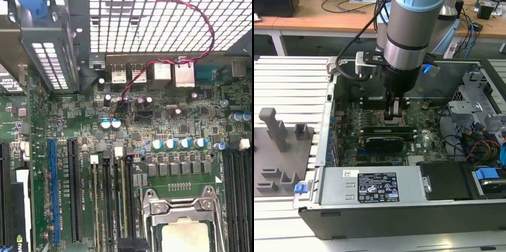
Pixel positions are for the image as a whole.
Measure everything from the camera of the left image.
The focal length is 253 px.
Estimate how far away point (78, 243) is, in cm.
22.4
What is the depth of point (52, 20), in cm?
12.1
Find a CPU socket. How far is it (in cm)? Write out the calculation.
Pixel: (187, 238)
Edge pixels: (144, 234), (222, 230)
Size in pixels = sqrt((222 - 144)**2 + (234 - 230)**2) = 78 px
Actual size ~ 7.2 cm
Distance = focal length * actual size / size in pixels = 253 * 7.2 / 78 = 23.4 cm
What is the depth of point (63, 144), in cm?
22.8
